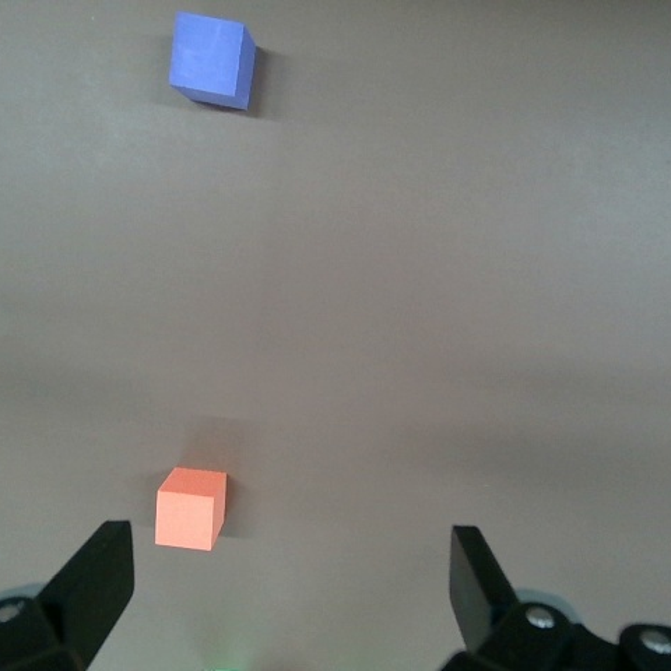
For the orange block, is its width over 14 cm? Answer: No.
